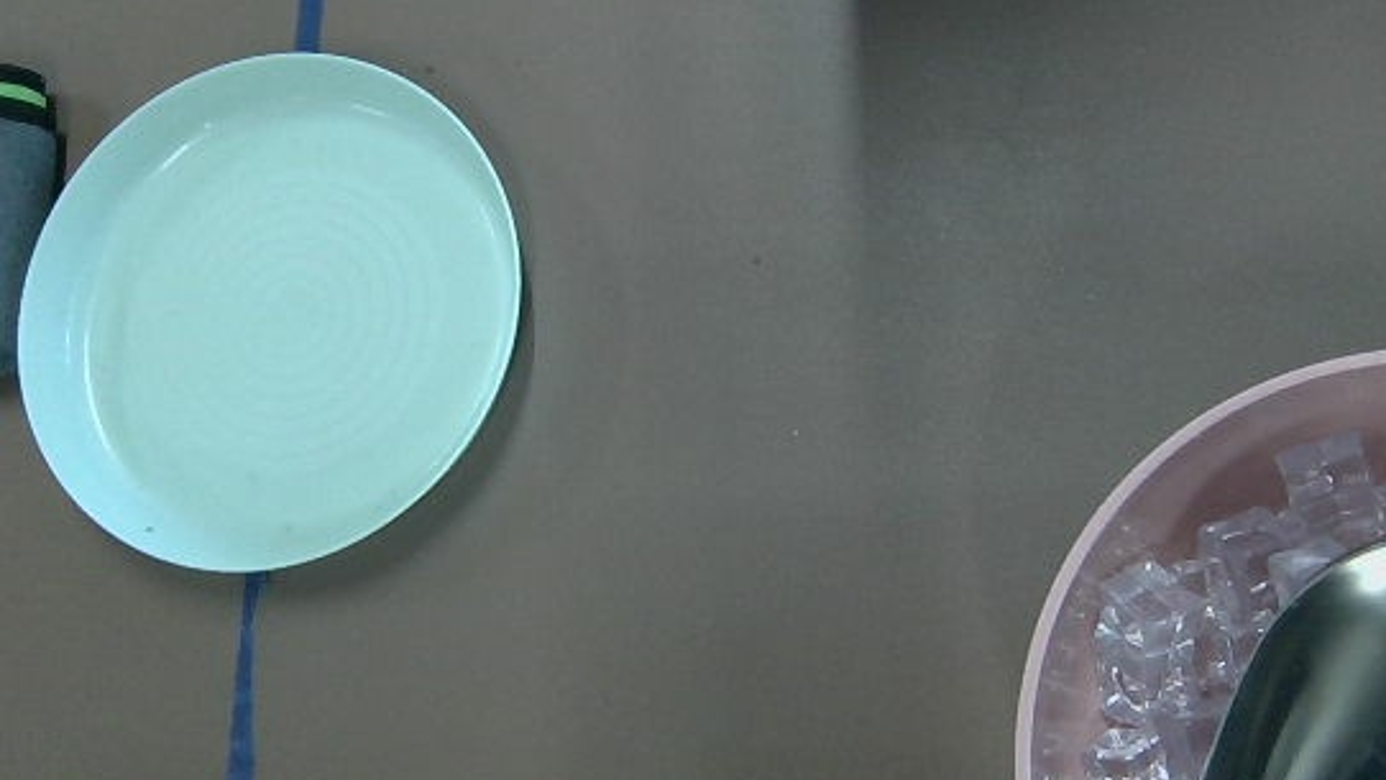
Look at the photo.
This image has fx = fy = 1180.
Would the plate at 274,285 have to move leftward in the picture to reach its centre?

No

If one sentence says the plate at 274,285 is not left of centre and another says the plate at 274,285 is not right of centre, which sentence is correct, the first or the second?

The second

